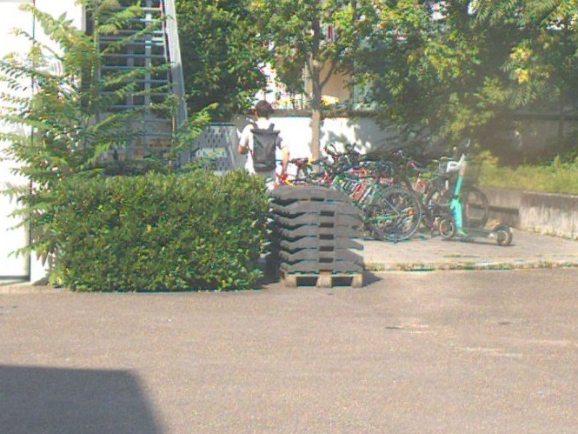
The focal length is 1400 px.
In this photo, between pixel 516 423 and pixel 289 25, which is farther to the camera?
pixel 289 25

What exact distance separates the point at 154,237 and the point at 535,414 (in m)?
6.49

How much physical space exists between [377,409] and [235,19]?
774 inches

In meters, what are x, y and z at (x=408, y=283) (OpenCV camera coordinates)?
(1.26, 0.66, 14.81)

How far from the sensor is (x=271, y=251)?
1507cm

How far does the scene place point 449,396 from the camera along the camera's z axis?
829cm

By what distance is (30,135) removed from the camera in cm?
1610

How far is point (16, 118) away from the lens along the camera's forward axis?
47.8 feet

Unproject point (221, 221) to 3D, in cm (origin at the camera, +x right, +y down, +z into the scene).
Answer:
(-67, 4, 1382)

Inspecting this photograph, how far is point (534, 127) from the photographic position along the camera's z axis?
28.3 meters

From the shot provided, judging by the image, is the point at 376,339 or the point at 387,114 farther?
the point at 387,114

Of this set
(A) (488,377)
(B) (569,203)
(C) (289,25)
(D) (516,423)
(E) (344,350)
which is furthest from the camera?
(C) (289,25)

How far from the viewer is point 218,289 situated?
14.0m

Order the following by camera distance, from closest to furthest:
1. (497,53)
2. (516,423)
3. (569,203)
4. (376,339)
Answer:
(516,423), (376,339), (569,203), (497,53)

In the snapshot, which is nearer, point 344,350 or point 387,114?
point 344,350

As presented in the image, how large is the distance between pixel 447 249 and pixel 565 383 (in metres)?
8.83

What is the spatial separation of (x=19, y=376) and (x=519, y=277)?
26.2ft

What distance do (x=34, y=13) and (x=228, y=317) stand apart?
213 inches

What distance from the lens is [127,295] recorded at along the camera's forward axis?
1327 cm

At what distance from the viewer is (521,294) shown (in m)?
14.1

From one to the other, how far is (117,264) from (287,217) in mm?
1916

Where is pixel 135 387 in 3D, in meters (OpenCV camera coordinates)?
(-0.92, 0.97, 8.49)

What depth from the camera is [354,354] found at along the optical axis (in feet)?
32.9
